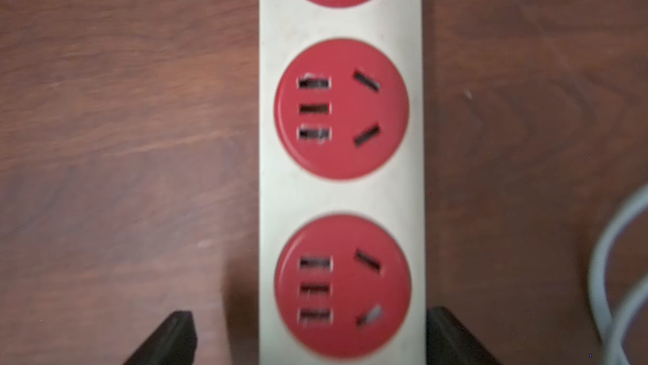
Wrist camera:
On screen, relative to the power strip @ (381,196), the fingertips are lower.
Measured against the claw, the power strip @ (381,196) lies right.
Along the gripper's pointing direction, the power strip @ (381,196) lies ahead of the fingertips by 0.9 centimeters.
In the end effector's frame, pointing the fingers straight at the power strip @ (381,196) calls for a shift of 1.8 centimeters to the right and 3.8 centimeters up.
